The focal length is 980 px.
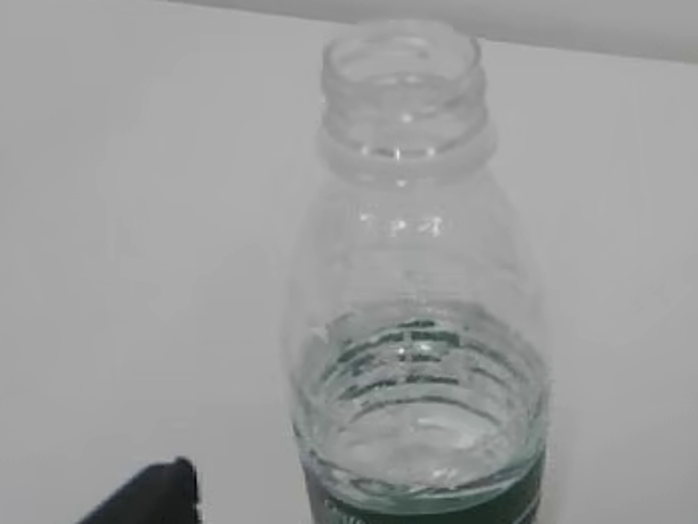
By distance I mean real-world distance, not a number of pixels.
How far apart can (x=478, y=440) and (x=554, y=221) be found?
0.217m

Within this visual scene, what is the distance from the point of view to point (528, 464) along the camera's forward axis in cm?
21.4

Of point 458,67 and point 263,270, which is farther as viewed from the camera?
point 263,270

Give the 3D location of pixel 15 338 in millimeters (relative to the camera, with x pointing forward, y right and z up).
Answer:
(381, -122, -28)

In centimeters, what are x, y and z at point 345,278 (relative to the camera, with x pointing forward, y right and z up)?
(20.2, -0.1, -0.3)

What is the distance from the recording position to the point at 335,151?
0.182 meters

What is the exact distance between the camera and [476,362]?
0.685ft

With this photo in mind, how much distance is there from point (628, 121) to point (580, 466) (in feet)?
0.692

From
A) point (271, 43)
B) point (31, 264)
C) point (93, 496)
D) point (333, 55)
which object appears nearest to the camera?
point (333, 55)

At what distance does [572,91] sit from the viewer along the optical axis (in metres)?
0.487

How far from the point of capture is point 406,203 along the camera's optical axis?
7.42 inches

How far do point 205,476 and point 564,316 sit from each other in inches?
5.63

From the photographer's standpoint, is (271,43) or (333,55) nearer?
(333,55)

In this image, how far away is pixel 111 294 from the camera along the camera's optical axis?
1.298ft

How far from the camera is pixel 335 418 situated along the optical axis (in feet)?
0.682

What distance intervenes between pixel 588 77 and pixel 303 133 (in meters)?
0.149

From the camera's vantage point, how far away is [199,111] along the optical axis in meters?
0.495

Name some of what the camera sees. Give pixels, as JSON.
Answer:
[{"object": "water", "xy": [420, 416]}]
